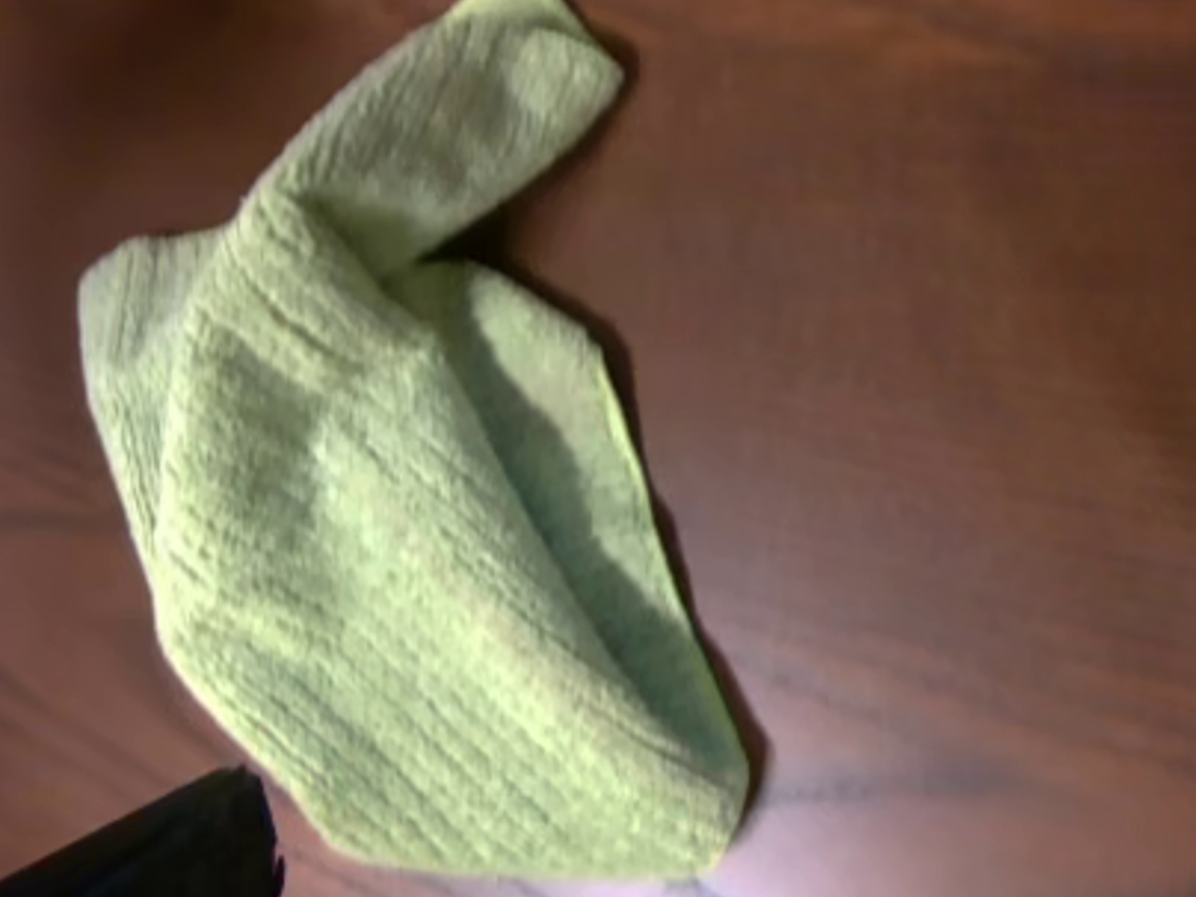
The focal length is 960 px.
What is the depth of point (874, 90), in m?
0.257
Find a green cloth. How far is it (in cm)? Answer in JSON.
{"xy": [427, 635], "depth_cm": 26.3}
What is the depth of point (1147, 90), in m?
0.236
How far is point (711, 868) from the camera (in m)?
0.265
